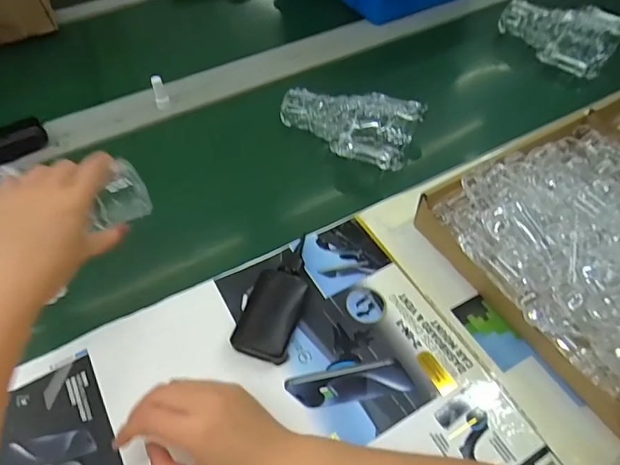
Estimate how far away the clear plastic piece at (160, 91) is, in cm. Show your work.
Edge pixels: (153, 75), (165, 108)
Real span: about 5.3 cm
Apparent span = sqrt((165 - 153)^2 + (108 - 75)^2) = 35 px
Focal length: about 460 px
Depth = focal length * real span / apparent span = 460 * 5.3 / 35 = 69.7 cm
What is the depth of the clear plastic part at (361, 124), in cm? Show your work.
Edge pixels: (282, 98), (411, 139)
Real span: about 18.5 cm
Apparent span = sqrt((411 - 282)^2 + (139 - 98)^2) = 135 px
Depth = focal length * real span / apparent span = 460 * 18.5 / 135 = 63.0 cm
